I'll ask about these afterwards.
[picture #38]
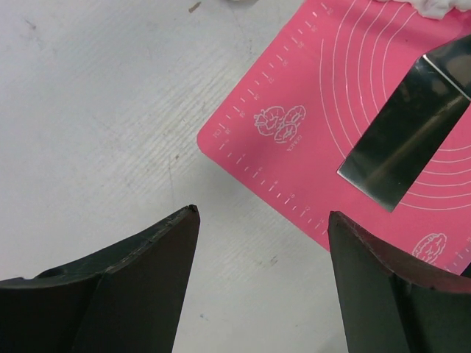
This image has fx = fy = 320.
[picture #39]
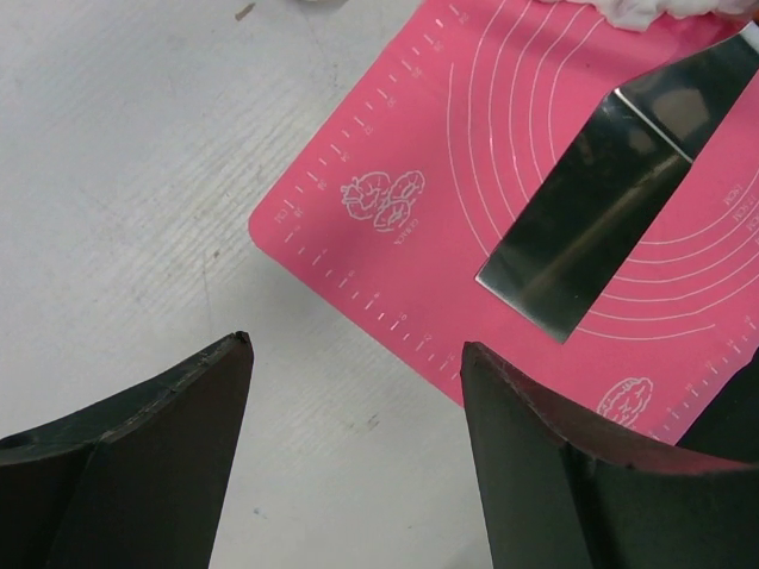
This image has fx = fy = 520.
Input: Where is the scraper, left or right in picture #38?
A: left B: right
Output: B
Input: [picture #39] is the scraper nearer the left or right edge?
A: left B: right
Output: B
